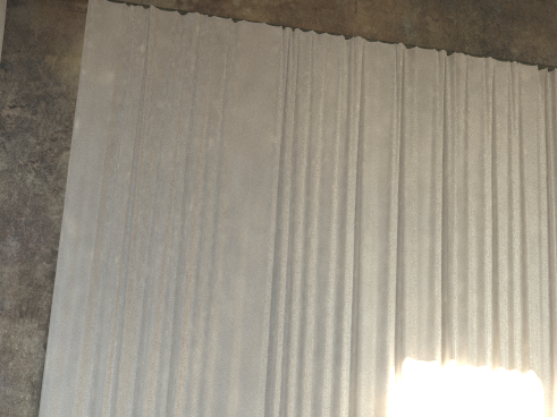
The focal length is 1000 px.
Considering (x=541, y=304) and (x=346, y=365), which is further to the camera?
(x=541, y=304)

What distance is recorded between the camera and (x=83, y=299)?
11305mm

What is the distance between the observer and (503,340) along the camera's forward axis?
1225 centimetres

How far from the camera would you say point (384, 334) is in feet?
39.1

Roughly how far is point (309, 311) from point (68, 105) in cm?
386

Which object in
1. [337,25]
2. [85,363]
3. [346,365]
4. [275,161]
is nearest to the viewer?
[85,363]

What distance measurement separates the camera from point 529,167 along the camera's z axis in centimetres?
1328

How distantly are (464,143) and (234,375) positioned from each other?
4.39 metres

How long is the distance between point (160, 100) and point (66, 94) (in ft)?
3.78

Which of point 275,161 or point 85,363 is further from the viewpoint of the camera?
point 275,161

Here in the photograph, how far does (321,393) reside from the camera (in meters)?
11.5

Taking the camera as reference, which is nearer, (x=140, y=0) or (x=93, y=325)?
(x=93, y=325)

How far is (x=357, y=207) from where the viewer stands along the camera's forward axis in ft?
41.3

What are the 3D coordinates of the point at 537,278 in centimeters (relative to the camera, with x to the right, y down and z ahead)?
(324, 89, 1272)

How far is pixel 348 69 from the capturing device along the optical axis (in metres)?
13.3

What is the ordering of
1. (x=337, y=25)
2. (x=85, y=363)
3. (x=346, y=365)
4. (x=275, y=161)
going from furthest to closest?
(x=337, y=25), (x=275, y=161), (x=346, y=365), (x=85, y=363)

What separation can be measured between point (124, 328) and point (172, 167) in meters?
2.11

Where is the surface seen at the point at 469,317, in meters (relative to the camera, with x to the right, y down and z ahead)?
(2.33, 1.34, 12.26)

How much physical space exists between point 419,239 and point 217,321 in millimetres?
2797

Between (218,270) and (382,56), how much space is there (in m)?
3.74

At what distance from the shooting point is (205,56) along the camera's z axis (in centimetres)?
1286

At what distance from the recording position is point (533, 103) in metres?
13.7

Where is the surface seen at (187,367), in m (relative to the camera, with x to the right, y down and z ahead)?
(-1.04, 1.82, 11.28)
